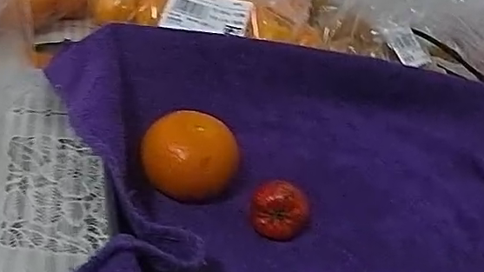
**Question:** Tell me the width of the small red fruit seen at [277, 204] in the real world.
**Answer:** I'd put it at 24mm.

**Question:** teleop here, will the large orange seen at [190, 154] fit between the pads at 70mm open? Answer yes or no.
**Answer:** yes

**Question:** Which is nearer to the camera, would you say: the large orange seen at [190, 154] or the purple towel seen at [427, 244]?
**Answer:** The large orange, I think.

